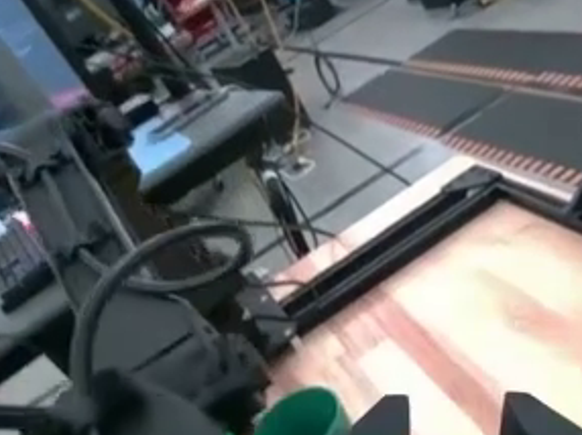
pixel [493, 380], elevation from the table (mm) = 0
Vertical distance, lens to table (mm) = 398
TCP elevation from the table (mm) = 324
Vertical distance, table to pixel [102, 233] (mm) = 314
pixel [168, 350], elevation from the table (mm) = 272
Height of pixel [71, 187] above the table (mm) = 336
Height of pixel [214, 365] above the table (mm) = 265
